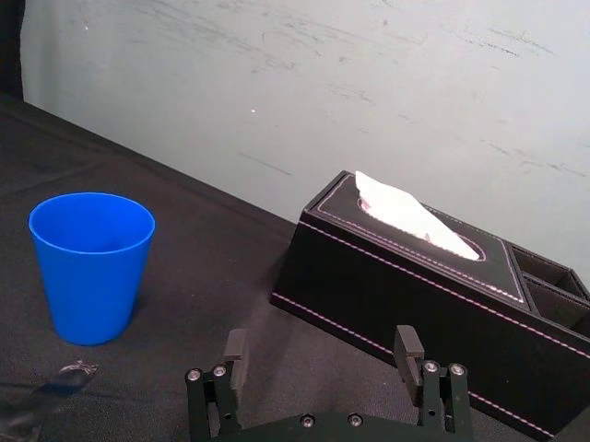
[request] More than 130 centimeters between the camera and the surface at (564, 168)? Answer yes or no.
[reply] No.
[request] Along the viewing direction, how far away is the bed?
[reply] Not in view.
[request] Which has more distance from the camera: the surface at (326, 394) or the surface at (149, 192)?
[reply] The surface at (149, 192).
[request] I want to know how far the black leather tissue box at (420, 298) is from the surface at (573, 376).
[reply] 11.1 centimeters.
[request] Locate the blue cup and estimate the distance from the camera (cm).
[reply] (90, 265), 19.0 centimeters
